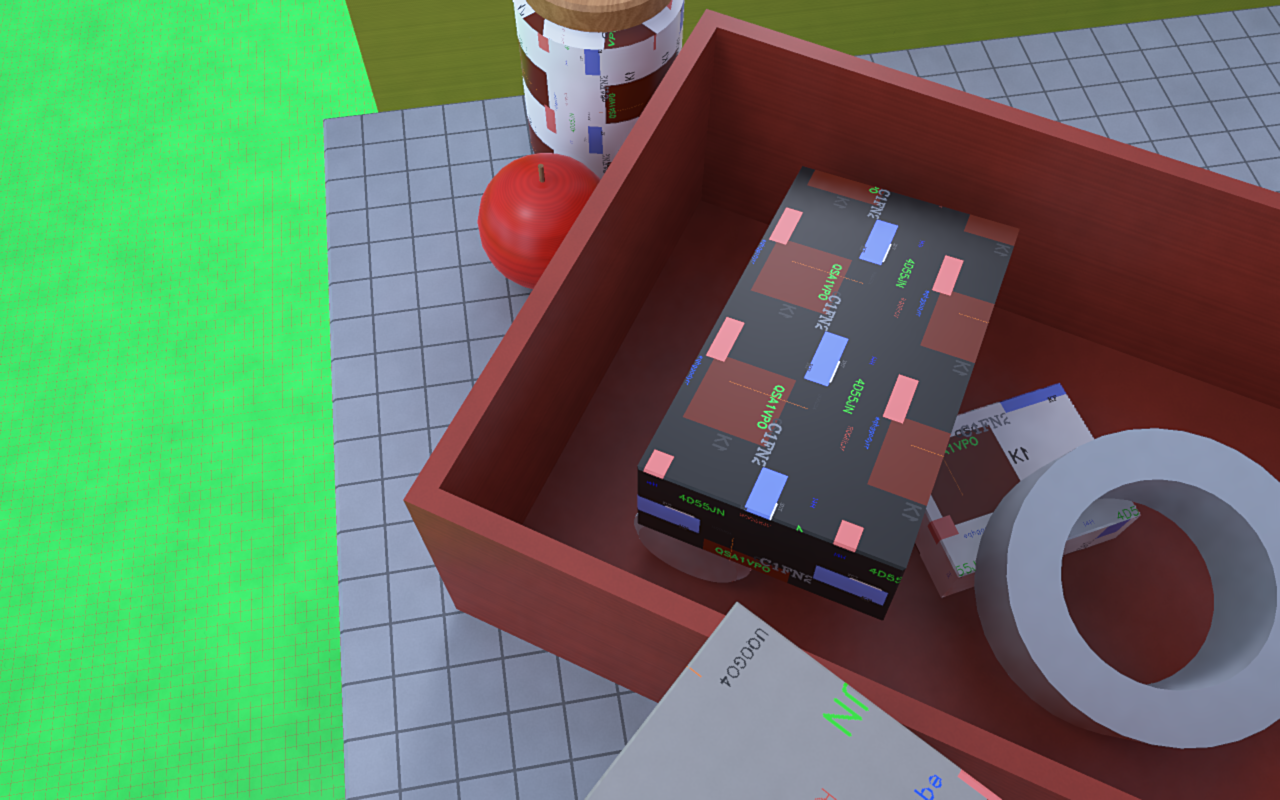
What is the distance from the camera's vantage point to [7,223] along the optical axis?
62.24 inches

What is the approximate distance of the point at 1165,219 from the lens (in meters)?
0.434

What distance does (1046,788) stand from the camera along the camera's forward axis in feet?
0.989

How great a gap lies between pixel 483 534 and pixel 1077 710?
221 mm

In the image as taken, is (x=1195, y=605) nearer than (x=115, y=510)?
Yes

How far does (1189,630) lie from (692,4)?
0.649 meters

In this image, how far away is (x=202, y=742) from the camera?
3.990 feet

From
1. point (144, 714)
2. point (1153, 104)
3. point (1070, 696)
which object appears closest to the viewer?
point (1070, 696)

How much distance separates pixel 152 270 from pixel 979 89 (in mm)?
1320

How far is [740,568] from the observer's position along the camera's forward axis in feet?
1.380

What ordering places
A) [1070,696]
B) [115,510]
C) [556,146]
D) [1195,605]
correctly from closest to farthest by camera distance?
[1070,696] → [1195,605] → [556,146] → [115,510]

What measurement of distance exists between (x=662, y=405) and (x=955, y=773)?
279 mm

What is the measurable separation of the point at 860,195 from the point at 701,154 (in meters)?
0.103

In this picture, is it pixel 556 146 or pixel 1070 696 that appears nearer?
pixel 1070 696

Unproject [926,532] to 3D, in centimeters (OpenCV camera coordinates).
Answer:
(12.3, 5.7, 44.4)

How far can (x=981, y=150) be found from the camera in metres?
0.445

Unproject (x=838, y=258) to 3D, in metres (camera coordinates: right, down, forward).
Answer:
(0.081, -0.058, 0.420)

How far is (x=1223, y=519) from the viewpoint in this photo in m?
0.392

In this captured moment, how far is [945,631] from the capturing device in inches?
17.43

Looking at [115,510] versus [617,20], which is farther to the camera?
[115,510]

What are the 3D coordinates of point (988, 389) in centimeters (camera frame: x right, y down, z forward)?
(16.9, -0.5, 50.0)

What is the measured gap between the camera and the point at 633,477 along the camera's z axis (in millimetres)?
476
